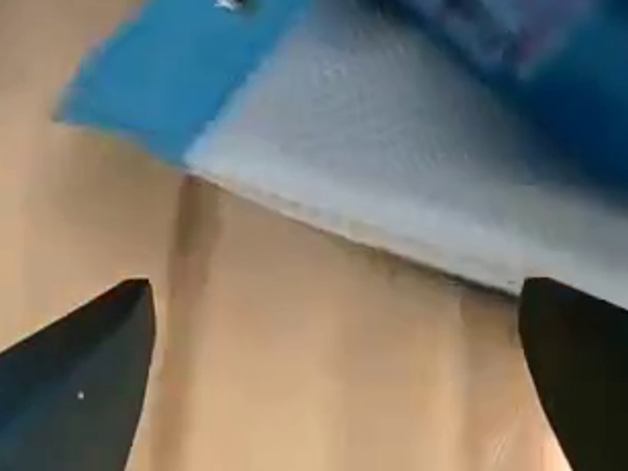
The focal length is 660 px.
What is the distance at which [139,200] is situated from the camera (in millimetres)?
165

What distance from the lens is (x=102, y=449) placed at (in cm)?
8.3

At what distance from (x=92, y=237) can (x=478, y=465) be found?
125mm

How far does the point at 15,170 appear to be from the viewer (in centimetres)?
15.4

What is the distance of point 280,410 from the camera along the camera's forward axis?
172 mm

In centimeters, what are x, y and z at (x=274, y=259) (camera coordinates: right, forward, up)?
(-1.1, 17.8, -0.6)

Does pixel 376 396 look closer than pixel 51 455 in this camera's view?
No

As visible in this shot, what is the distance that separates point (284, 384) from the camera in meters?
0.17

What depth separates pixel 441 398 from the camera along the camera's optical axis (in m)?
0.19

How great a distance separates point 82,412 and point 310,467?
10.7cm

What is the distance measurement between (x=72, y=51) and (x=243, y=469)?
0.374 ft

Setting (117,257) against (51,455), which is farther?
(117,257)

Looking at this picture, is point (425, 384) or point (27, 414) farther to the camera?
point (425, 384)

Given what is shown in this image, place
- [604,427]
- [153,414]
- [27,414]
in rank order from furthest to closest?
[153,414], [604,427], [27,414]

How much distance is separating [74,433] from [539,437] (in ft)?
0.54

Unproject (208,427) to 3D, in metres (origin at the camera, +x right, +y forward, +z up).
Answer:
(-0.026, 0.164, -0.047)

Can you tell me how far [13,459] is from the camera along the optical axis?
0.200 feet

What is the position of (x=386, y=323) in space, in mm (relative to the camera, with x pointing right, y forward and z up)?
(20, 189, -24)

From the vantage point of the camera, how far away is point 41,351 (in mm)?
75

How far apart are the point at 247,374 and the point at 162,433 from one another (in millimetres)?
25

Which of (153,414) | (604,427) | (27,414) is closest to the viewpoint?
(27,414)

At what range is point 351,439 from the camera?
179 mm

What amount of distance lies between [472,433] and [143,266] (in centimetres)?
10.5
